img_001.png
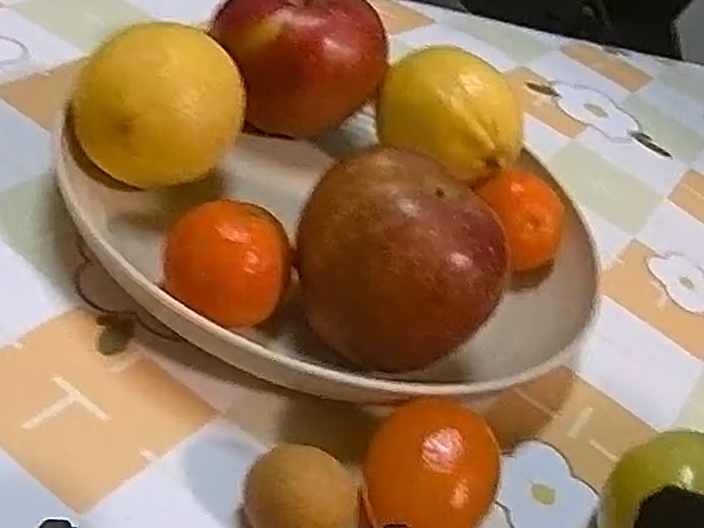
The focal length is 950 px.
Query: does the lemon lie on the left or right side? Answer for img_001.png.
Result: Left
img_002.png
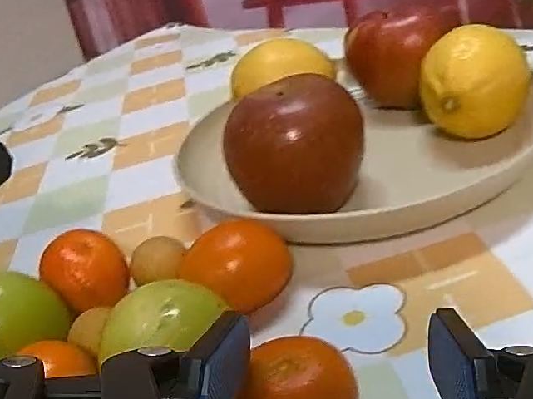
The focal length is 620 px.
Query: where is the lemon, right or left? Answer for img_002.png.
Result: Right
